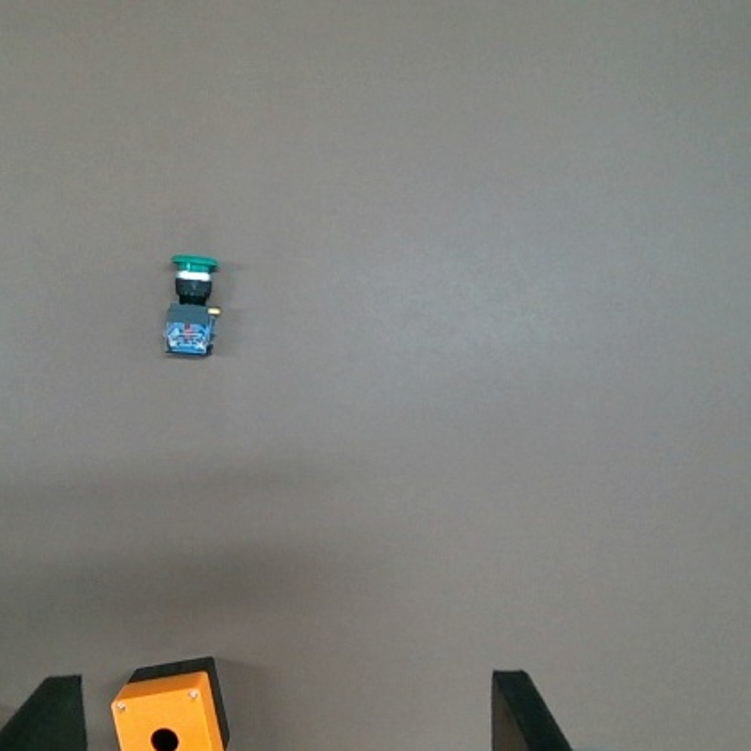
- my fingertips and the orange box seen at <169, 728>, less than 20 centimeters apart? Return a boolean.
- False
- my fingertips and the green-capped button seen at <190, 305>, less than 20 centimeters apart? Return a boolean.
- False
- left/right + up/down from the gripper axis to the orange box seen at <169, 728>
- 11.6 centimeters left, 21.8 centimeters down
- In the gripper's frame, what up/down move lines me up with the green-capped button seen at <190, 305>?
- 11.5 centimeters up
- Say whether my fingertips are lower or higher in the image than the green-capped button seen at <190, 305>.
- Lower
